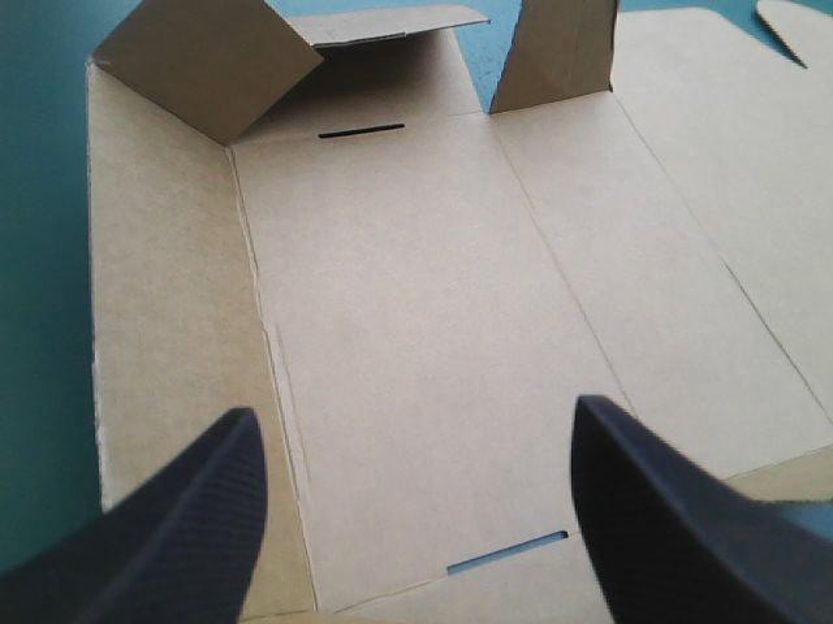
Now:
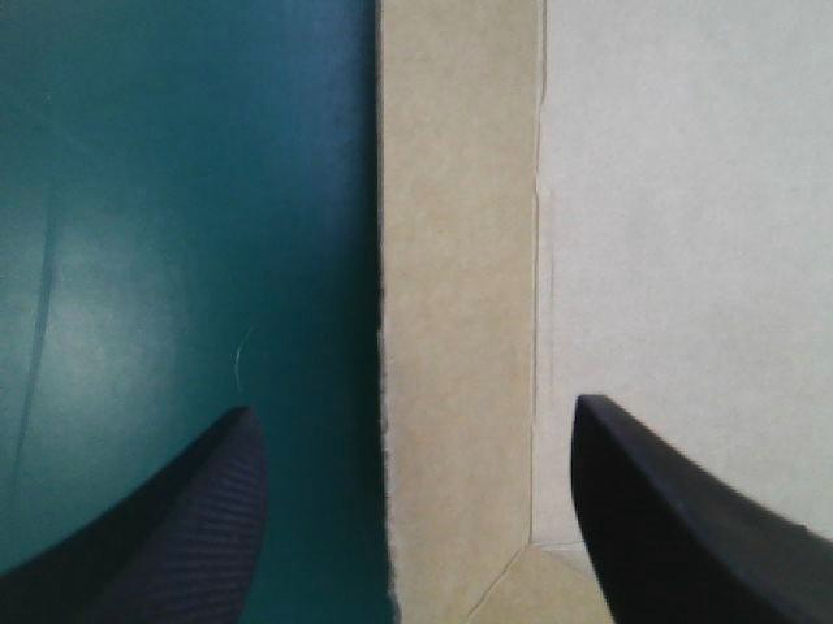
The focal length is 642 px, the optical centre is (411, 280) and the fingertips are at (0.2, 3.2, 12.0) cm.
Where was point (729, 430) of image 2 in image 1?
[466, 464]
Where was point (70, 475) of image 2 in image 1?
out of view
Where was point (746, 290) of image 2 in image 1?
[439, 358]
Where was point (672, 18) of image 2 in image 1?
[332, 220]
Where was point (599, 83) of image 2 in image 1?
[294, 259]
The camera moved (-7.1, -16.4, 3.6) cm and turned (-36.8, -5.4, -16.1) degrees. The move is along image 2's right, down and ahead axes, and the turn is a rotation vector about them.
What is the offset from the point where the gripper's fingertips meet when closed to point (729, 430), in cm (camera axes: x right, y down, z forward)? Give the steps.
Match in image 1: (466, 464)
Lens distortion: small
With the camera's turn undone = (466, 464) rotated by (36.8, 5.4, 16.1) degrees = (536, 59)
Parallax in y = 59 - 430 = -371 px
Pixels from centre = 59 - 280 = -221 px
Depth = (focal length × move down - pixels from centre × move ahead) / parallax = (642 × (-16.4) - (-221) × 3.6) / (-371) = (-10528.8 - (-795.6)) / (-371) = -9733.2 / (-371) = 26.2 cm
Right of the camera = (x - centre x) × depth / focal length = (729 - 411) × 26.2 / 642 = 13.0 cm
Down from the camera = (y - centre y) × depth / focal length = (430 - 280) × 26.2 / 642 = 6.1 cm
From the fingertips = (right, down, depth) - fingertips = (13.0, 6.1, 26.2) - (0.2, 3.2, 12.0) = (12.8, 2.9, 14.2) cm
Is that point where the fingertips would close? no
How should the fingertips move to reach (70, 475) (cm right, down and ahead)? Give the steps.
Match in image 1: out of view, so can't triangulate
Estimated depth ≈ 24.7 cm
Right of the camera ≈ -12.9 cm
Down from the camera ≈ 7.4 cm
From the fingertips = (right, down, depth) - fingertips = (-12.9, 7.4, 24.7) - (0.2, 3.2, 12.0) = (-13.1, 4.2, 12.7) cm
Is that point where the fingertips would close? no
